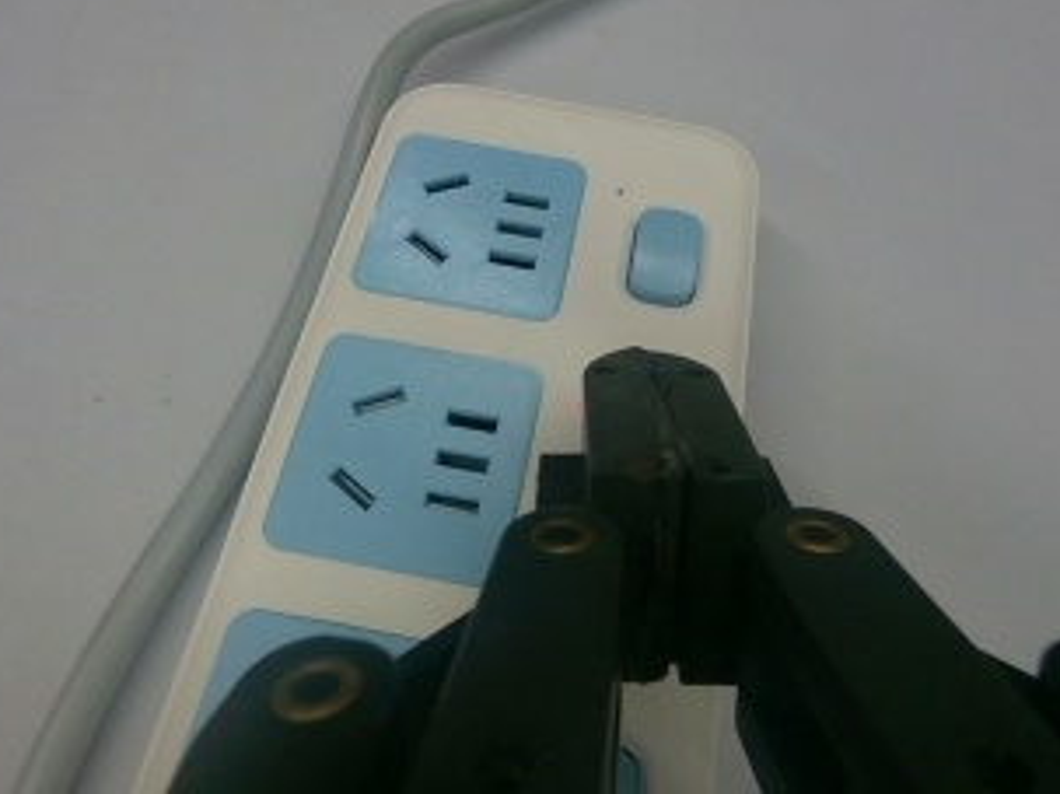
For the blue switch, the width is 11 mm.
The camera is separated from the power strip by 127 mm.
